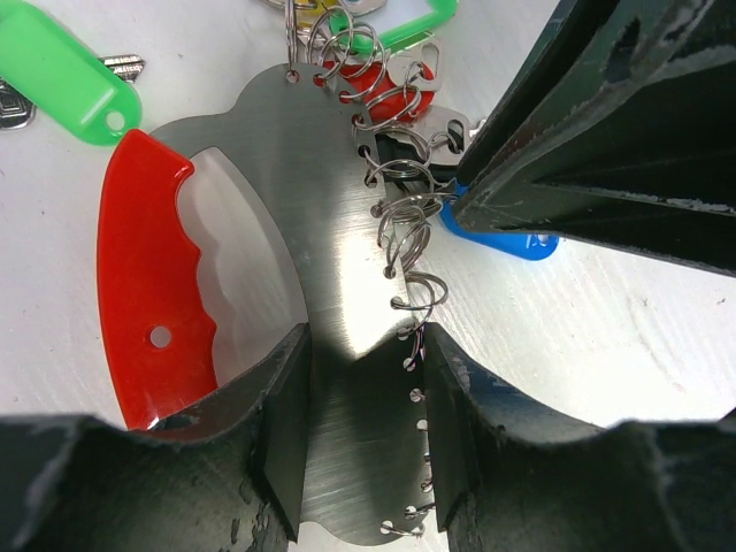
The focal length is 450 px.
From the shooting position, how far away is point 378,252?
145 millimetres

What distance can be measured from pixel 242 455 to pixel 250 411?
0.64 inches

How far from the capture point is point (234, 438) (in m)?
0.062

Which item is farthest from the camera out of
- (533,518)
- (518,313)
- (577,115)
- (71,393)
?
(518,313)

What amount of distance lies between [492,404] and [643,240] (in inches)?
2.37

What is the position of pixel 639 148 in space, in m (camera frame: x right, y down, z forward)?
(0.053, -0.025, 0.088)

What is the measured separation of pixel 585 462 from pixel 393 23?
0.158 m

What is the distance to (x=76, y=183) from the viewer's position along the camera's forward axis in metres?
0.135

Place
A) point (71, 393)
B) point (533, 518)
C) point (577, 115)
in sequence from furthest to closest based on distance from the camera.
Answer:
point (71, 393) > point (577, 115) > point (533, 518)

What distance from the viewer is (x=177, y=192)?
134 millimetres

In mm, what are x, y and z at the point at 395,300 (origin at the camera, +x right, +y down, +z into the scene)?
(6, 8, 145)

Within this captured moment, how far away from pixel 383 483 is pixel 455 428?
0.072 meters

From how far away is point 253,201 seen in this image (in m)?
0.147

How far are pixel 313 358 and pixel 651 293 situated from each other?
0.143 meters

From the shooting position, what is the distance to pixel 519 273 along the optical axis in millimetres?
169

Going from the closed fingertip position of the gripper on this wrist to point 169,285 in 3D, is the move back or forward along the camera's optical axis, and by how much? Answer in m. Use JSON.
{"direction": "back", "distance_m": 0.019}

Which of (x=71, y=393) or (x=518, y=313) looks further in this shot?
(x=518, y=313)

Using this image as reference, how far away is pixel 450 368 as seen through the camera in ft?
0.331

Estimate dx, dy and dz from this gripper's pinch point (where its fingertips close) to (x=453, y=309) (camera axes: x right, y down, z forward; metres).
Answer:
(0.031, -0.007, 0.014)

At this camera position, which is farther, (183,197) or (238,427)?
(183,197)

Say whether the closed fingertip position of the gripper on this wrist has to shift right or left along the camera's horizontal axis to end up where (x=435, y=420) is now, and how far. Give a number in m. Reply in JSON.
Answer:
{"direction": "right", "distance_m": 0.017}

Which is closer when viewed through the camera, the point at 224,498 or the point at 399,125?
the point at 224,498

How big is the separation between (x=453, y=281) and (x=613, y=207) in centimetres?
6.4

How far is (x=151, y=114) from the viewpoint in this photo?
140 millimetres

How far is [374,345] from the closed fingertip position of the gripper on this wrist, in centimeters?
0.7

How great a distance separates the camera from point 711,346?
19.0 cm

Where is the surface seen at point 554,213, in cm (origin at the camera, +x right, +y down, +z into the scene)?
(4.8, -1.6, 11.9)
